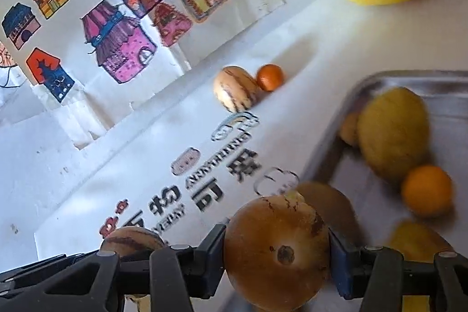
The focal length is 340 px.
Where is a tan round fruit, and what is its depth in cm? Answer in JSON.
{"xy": [277, 237], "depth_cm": 11.8}
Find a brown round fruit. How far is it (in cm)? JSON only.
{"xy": [324, 198], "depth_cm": 21.7}
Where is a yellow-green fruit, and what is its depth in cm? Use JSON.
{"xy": [393, 126], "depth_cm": 22.3}
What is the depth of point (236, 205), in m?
0.307
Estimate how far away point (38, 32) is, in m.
0.331
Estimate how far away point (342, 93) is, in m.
0.344
